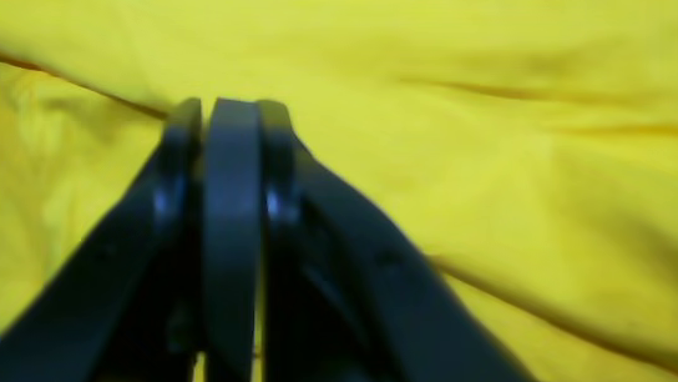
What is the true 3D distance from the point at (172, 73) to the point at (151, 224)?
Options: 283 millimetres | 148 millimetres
148 millimetres
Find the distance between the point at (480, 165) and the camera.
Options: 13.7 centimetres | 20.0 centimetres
20.0 centimetres
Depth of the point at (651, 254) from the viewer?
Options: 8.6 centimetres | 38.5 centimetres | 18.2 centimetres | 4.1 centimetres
18.2 centimetres
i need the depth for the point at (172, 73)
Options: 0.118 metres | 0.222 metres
0.222 metres
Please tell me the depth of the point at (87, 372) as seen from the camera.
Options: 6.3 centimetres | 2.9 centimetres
6.3 centimetres
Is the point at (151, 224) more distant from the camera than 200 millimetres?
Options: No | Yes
No
